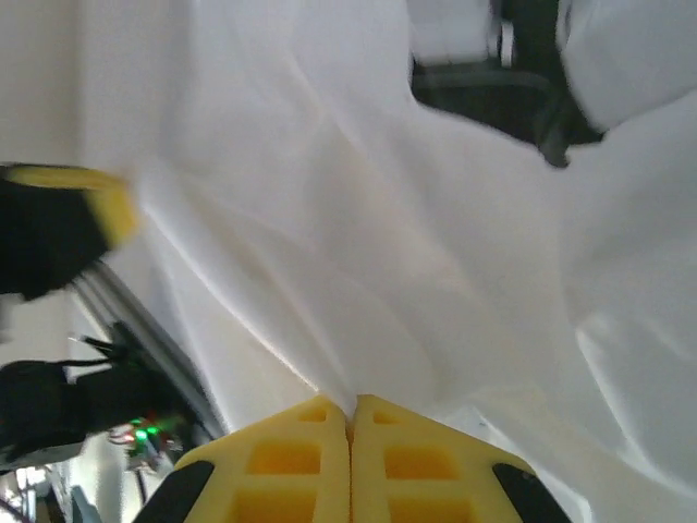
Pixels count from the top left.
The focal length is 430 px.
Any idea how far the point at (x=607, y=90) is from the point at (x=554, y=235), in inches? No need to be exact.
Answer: about 2 in
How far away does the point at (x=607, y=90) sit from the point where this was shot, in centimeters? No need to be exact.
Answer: about 14 cm
